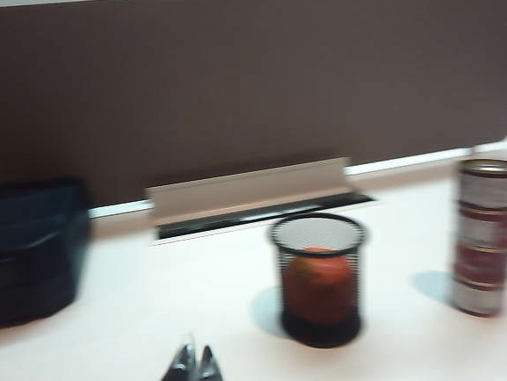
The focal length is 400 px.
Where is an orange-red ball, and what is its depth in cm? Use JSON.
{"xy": [318, 283], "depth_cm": 35.0}
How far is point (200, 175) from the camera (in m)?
0.72
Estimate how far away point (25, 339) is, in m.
0.41
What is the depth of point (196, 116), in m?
0.68
